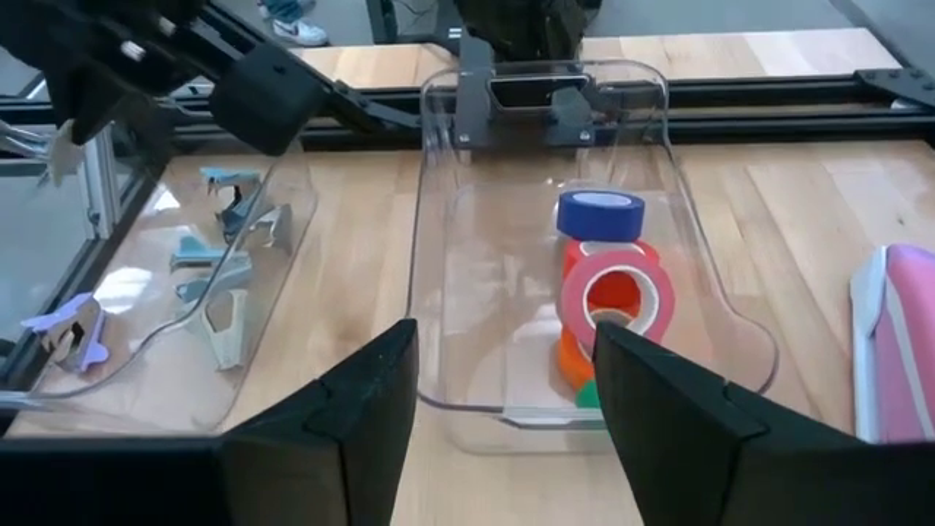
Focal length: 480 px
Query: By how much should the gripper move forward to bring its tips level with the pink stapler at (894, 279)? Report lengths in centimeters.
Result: Approx. 17.1cm.
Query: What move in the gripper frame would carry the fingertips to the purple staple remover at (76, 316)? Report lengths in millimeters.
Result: Left by 278mm, then down by 93mm, then forward by 192mm.
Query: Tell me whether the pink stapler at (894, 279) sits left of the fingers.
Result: Nope.
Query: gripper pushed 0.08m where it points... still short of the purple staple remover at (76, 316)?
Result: Yep.
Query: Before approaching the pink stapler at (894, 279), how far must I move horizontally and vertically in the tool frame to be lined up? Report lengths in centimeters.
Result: Right by 25.3cm, then down by 5.6cm.
